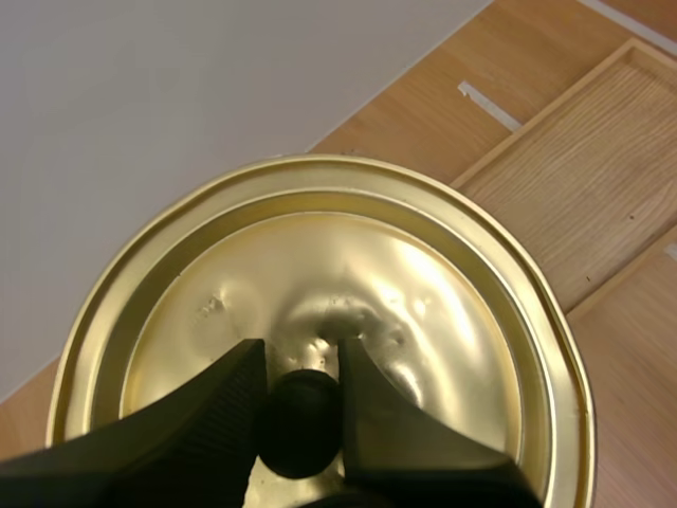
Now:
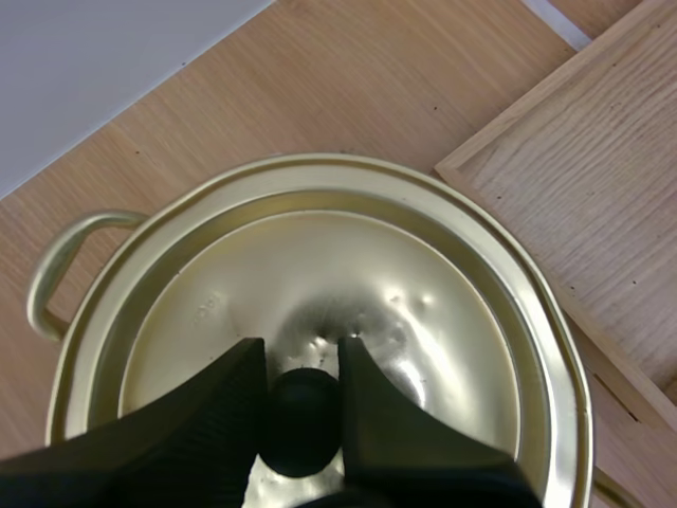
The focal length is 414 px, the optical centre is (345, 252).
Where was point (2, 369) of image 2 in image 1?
hidden
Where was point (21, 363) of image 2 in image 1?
hidden
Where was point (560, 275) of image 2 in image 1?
hidden
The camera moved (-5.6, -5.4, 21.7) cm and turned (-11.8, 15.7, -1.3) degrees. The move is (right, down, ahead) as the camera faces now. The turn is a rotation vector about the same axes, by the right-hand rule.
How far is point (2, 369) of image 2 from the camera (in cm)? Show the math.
Match in image 1: hidden, so can't triangulate
Estimated depth ≈ 21.2 cm
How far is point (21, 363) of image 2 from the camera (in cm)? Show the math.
Match in image 1: hidden, so can't triangulate
Estimated depth ≈ 21.2 cm
